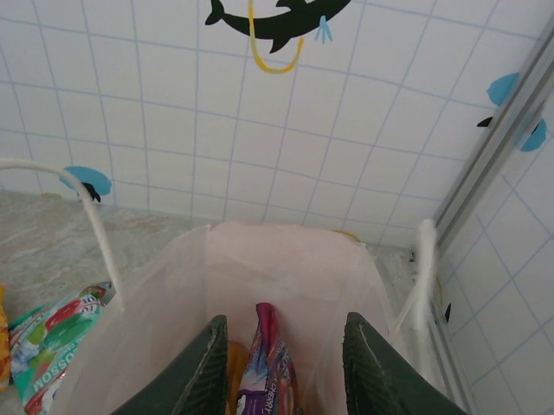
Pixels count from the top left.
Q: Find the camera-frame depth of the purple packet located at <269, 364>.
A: about 24.1 cm
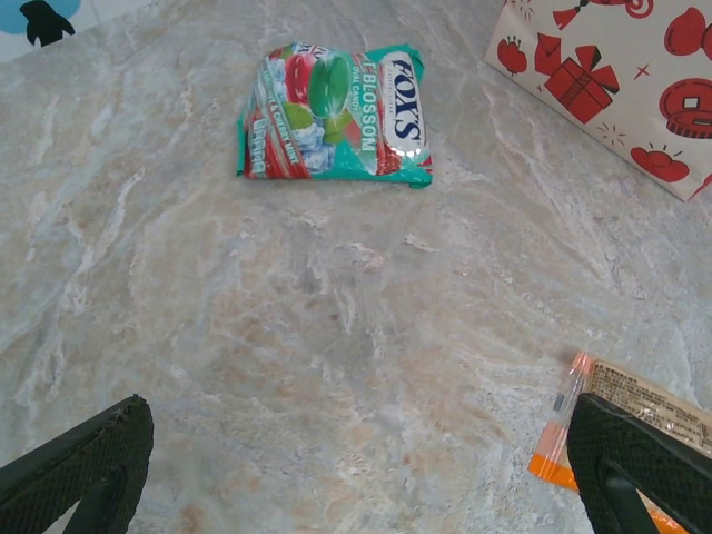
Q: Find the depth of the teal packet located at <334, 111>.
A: about 32.0 cm
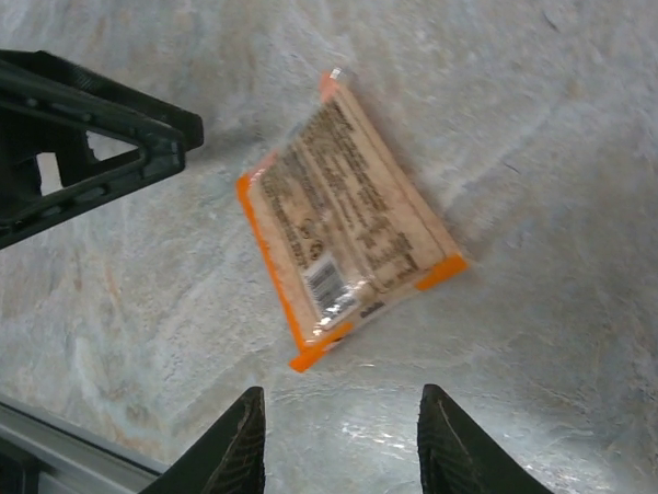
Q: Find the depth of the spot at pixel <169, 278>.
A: about 24.4 cm
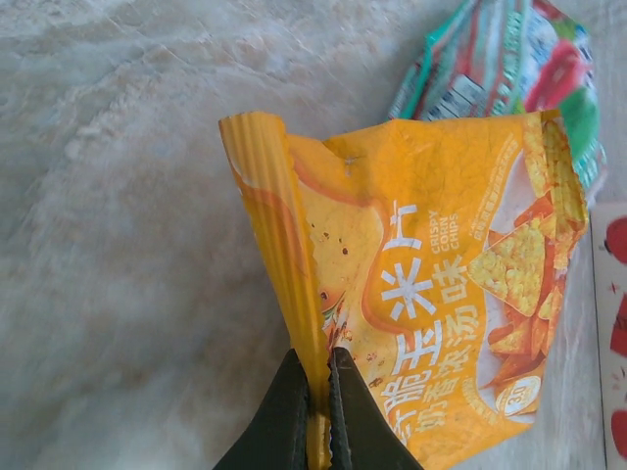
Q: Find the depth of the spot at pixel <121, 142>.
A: about 9.7 cm
